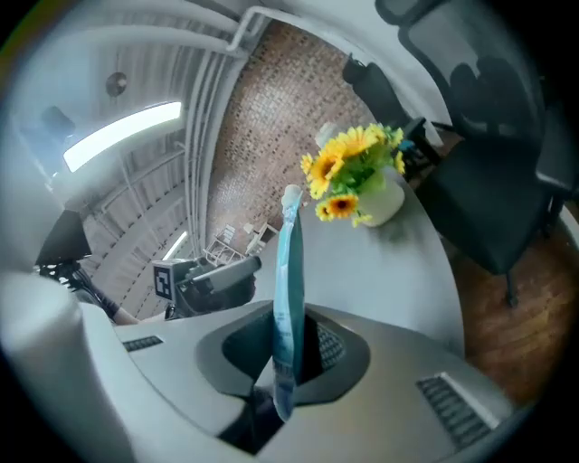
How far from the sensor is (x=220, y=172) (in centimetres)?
241.7

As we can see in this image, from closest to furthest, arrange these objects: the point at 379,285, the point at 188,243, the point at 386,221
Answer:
the point at 379,285 < the point at 386,221 < the point at 188,243

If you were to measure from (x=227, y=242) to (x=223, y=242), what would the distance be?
0.168 m

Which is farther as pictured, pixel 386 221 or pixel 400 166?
pixel 386 221

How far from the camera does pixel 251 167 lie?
7.125 feet

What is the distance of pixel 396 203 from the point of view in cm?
19.3

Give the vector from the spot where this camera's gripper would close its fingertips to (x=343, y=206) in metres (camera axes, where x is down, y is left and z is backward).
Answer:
(-0.081, -0.071, -0.049)

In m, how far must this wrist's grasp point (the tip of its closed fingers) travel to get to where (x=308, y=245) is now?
0.385

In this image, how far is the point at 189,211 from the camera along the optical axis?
9.672ft

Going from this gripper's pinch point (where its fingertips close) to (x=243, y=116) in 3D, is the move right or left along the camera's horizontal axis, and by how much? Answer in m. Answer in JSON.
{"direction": "left", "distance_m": 0.647}

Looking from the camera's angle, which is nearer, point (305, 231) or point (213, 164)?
point (305, 231)

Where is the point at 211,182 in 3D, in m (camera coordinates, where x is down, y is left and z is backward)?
(-1.057, 1.719, -2.669)

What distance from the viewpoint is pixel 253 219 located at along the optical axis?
123.66 inches

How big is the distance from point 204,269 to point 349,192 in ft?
0.901

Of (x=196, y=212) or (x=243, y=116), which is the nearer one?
(x=243, y=116)

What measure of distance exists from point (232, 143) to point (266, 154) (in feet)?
2.097

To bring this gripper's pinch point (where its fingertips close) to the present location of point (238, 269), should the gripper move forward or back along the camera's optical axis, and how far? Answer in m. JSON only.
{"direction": "forward", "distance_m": 0.087}

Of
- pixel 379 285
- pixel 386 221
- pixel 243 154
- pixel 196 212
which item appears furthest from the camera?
pixel 196 212

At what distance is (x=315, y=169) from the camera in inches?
8.11

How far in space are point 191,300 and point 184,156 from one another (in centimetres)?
313.4

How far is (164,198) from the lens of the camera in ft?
7.182

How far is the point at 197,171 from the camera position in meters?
2.215

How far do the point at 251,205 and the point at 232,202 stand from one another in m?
0.472

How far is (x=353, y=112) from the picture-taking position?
3.969ft

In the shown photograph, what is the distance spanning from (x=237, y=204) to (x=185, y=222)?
2.329 m

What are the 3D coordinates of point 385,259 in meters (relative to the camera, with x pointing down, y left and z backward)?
(0.047, -0.155, -0.190)

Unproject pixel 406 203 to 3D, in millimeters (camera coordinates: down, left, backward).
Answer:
(-47, -203, -192)
